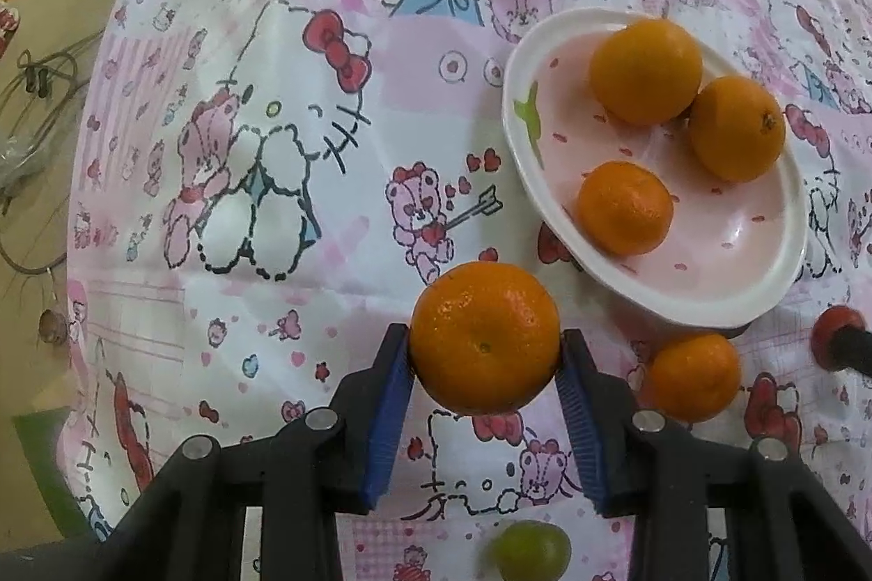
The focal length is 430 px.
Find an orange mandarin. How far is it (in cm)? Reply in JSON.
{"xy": [485, 338], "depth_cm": 10.2}
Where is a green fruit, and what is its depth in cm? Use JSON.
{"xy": [528, 555], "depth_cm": 12.7}
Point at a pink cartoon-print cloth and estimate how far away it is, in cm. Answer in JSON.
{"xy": [272, 132], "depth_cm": 15.8}
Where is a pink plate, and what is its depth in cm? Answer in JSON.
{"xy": [723, 299], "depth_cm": 18.2}
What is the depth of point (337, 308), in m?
0.153
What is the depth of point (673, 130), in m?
0.239
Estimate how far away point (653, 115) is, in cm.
20.6
